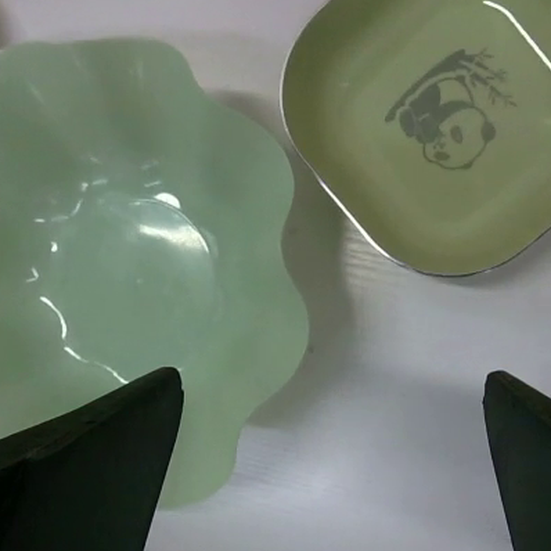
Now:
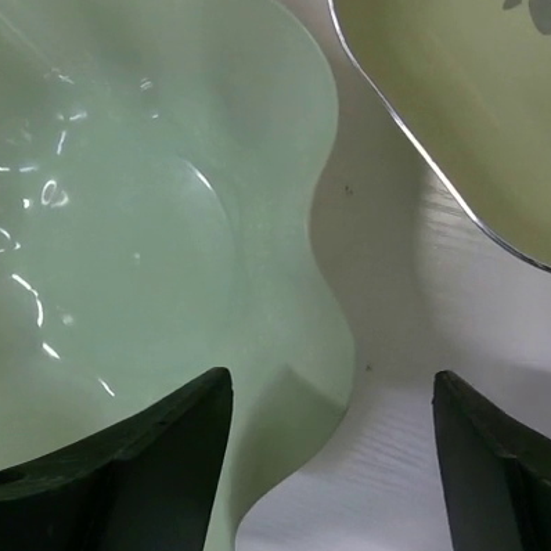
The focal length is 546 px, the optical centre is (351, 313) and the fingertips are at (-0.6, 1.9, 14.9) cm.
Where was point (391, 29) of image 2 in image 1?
[318, 131]
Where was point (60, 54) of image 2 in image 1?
[87, 141]
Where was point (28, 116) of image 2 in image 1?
[59, 185]
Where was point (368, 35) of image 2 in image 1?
[306, 136]
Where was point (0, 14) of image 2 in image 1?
[45, 109]
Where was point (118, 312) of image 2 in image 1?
[124, 323]
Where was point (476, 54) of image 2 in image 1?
[370, 147]
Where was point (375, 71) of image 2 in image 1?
[312, 158]
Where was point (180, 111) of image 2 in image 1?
[179, 181]
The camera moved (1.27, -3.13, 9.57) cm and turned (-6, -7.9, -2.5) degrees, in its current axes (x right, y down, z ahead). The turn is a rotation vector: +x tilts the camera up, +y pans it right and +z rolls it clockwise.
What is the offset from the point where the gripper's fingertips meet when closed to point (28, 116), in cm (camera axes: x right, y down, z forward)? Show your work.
Match in image 1: (59, 185)
Lens distortion: small
Corrected for the turn = (59, 185) rotated by (6, 7.9, 2.5) degrees = (149, 122)
Shift in x = 149 - 28 = 121 px
Pixels from centre = 149 - 351 = -202 px
Depth = (focal length · move right - pixels from centre · move ahead) / shift = (546 · 1.27 - (-202) · 9.57) / 121 = (693.42 - (-1933.14)) / 121 = 2626.56 / 121 = 21.7 cm
Right of the camera ≈ -13.0 cm
Down from the camera ≈ -7.9 cm
Offset = (right, down, depth) - fingertips = (-13.0, -7.9, 21.7) - (-0.6, 1.9, 14.9) = (-12.4, -9.8, 6.8) cm
Between the fingers? no
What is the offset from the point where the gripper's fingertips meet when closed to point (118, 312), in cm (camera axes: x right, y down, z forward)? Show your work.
Match in image 1: (124, 323)
Lens distortion: small
Corrected for the turn = (124, 323) rotated by (6, 7.9, 2.5) degrees = (208, 259)
Shift in x = 208 - 118 = 90 px
Pixels from centre = 208 - 351 = -143 px
Depth = (focal length · move right - pixels from centre · move ahead) / shift = (546 · 1.27 - (-143) · 9.57) / 90 = (693.42 - (-1368.51)) / 90 = 2061.93 / 90 = 22.9 cm
Right of the camera = (x - centre x) · depth / focal length = (118 - 351) · 22.9 / 546 = -9.8 cm
Down from the camera = (y - centre y) · depth / focal length = (312 - 313) · 22.9 / 546 = 0.0 cm
Offset = (right, down, depth) - fingertips = (-9.8, 0.0, 22.9) - (-0.6, 1.9, 14.9) = (-9.2, -1.9, 8.0) cm
Between the fingers? no
